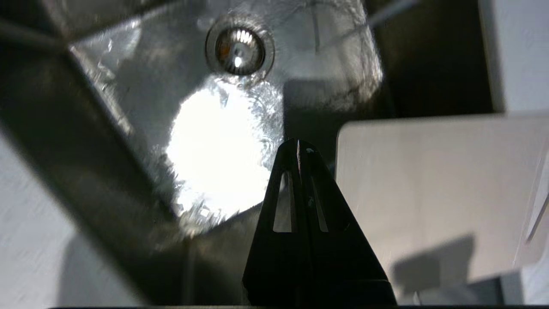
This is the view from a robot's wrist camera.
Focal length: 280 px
<question>Which lies at the greater depth: the point at <482, 20> or the drain at pixel <239, 49>?</question>
<answer>The drain at pixel <239, 49>.</answer>
<question>depth of the point at <80, 263>
In m, please. A rough figure will do.</question>
<answer>Roughly 0.26 metres.</answer>
<question>Given 0.2 metres, is the point at <453, 13> nearer the camera than that? Return a boolean.</question>
<answer>False</answer>
<question>distance from camera to the point at <171, 142> (m)? A rough figure will do.</question>
<answer>Roughly 0.46 metres.</answer>
<question>Tell me how far into the scene the point at <252, 62> sits, measured from the camera. In m, please. A rough figure will do.</question>
<answer>Roughly 0.46 metres.</answer>
<question>i need the depth for the point at <312, 130>
In m, please. A rough figure will do.</question>
<answer>Roughly 0.51 metres.</answer>
<question>In this picture, how far from the camera is the point at <308, 123> (m)? A rough figure will do.</question>
<answer>Roughly 0.51 metres.</answer>
<question>Judging from the image, how far is the drain at pixel <239, 49> from the point at <453, 13> (m)? A rough figure will do.</question>
<answer>Roughly 0.30 metres.</answer>
